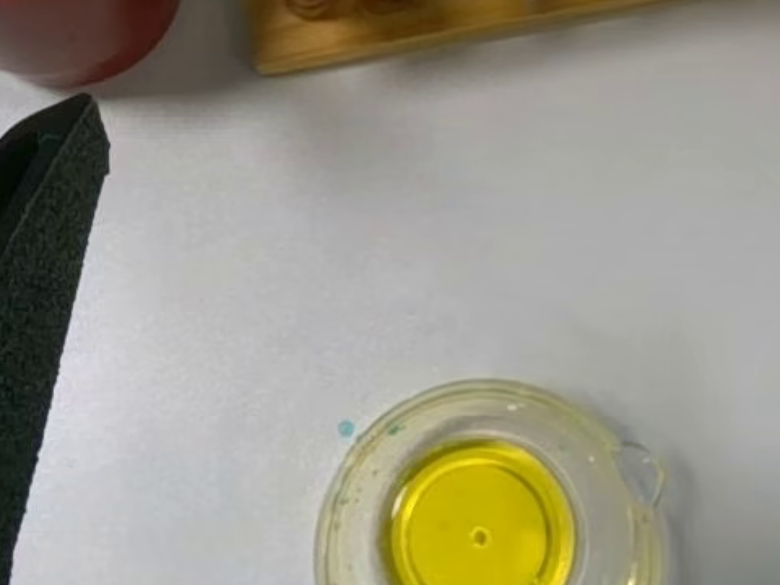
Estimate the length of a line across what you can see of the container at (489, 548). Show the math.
Real size ≈ 10.2 cm
Opposite edges: (316, 551), (665, 551)
Size in pixels = 665 − 316 = 349 px
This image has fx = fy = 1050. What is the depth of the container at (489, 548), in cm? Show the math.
Distance from the camera = focal length × real size / size in pixels = 1050 × 10.2 / 349 = 30.7 cm
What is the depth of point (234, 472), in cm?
31.1
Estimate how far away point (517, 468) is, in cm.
31.1
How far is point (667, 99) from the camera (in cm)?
34.0
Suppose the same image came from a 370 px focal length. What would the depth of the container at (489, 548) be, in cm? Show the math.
Distance from the camera = focal length × real size / size in pixels = 370 × 10.2 / 349 = 10.8 cm
